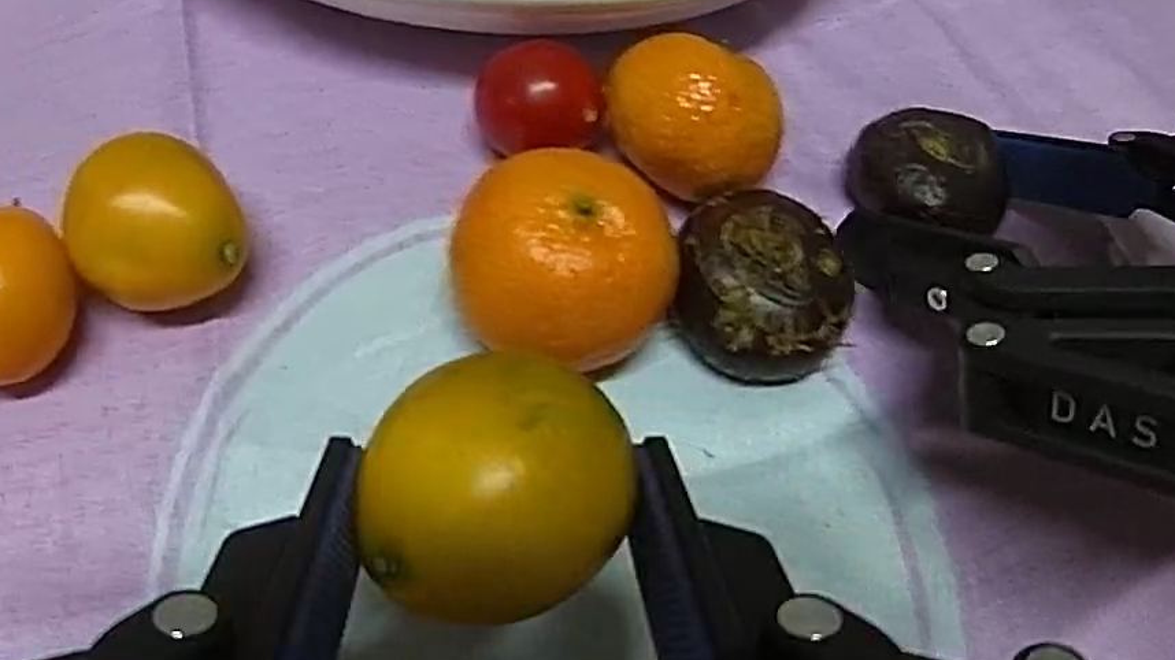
Suppose a depth sensor read the yellow fruit at x=496, y=484 as exactly as far away as the red tomato at x=534, y=93, and the reading for the red tomato at x=534, y=93 was accurate. Was the reading for the yellow fruit at x=496, y=484 too high or too low?
=> Too high
Suppose scene points in front of the lens get negative z values. Which object's z is the maximum of the two, the red tomato at x=534, y=93 or the yellow fruit at x=496, y=484?
=> The yellow fruit
If the image were displayed upside down on a monitor, which of the red tomato at x=534, y=93 or the yellow fruit at x=496, y=484 would a viewer see further up the screen?
=> The yellow fruit
